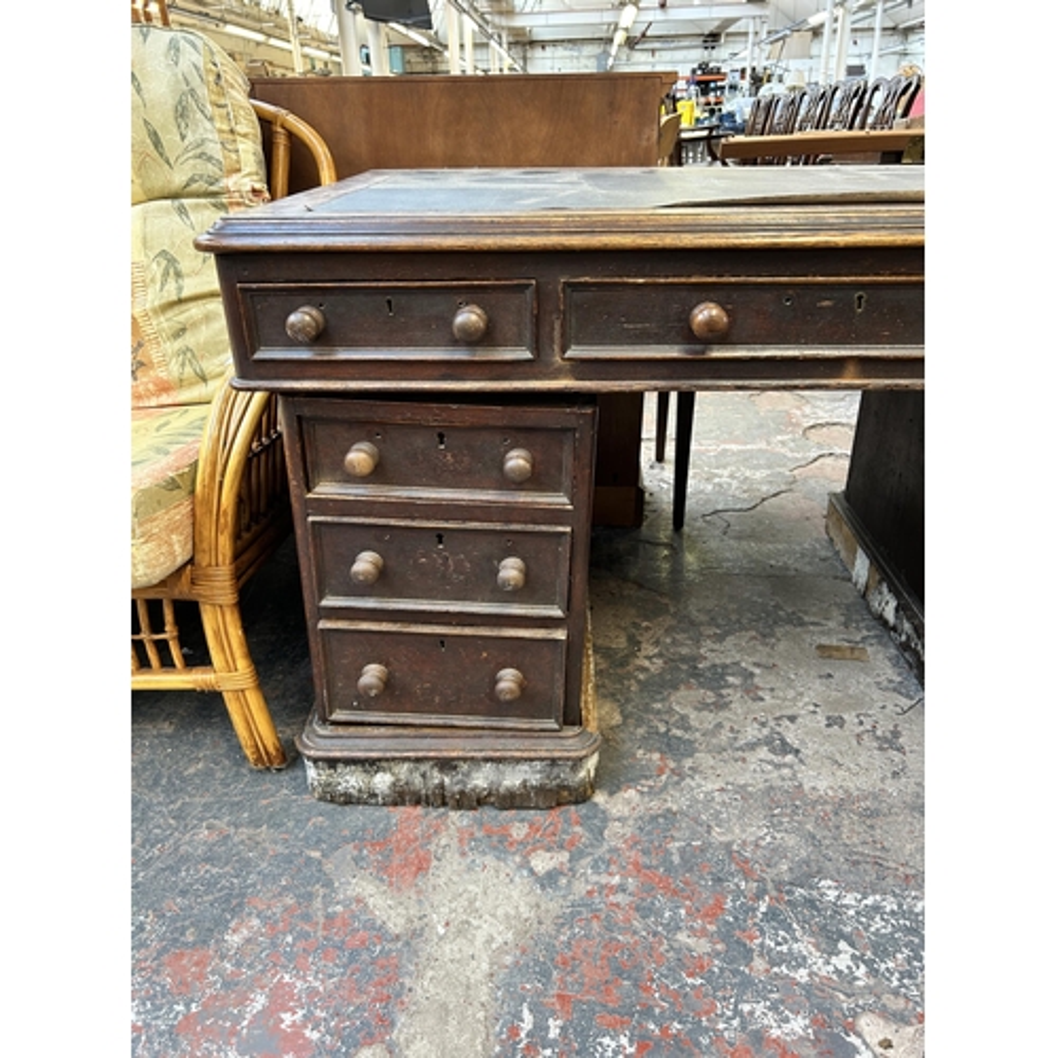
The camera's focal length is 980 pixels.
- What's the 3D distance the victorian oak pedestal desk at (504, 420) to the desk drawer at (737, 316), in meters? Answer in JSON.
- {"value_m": 0.32}
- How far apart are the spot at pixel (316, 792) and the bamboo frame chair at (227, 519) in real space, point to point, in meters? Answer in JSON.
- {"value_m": 0.44}
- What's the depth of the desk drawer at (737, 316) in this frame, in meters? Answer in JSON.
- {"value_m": 1.17}
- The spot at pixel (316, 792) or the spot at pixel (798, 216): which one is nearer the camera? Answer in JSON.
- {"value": "spot at pixel (798, 216)"}
